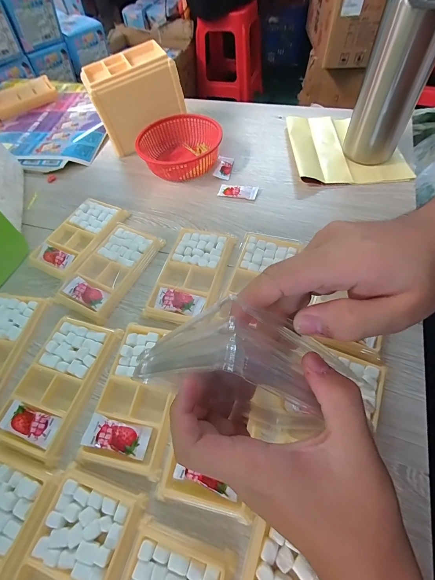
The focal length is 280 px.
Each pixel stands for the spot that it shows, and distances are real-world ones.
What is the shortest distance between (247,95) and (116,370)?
201.8cm

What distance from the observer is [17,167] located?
47.4 cm

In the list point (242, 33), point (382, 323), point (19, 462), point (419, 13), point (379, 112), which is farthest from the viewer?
point (242, 33)

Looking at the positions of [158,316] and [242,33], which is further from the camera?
[242,33]

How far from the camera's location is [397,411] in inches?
10.00

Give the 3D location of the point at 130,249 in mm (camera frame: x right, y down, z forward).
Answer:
(-114, -53, 370)

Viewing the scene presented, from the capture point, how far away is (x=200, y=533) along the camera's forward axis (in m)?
0.224

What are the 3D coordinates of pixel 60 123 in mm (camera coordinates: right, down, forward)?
(-315, -334, 565)

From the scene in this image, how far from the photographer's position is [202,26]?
1.573 metres

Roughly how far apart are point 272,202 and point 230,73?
2093 millimetres

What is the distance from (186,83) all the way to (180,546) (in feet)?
6.766

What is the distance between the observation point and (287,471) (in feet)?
0.475

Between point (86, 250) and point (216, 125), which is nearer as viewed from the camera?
point (86, 250)

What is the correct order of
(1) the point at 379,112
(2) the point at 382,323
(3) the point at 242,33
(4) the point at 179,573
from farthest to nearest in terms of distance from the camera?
1. (3) the point at 242,33
2. (1) the point at 379,112
3. (4) the point at 179,573
4. (2) the point at 382,323

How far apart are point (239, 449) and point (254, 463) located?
0.010m

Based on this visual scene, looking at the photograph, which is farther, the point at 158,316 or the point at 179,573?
the point at 158,316

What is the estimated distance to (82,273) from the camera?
35.4 centimetres

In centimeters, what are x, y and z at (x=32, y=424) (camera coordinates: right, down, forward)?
(-17.5, 12.7, 26.6)

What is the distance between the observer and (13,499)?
0.237 metres

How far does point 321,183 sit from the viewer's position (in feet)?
1.337

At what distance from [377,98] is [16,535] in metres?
0.593

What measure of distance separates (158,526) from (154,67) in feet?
1.823

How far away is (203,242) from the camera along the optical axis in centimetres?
36.3
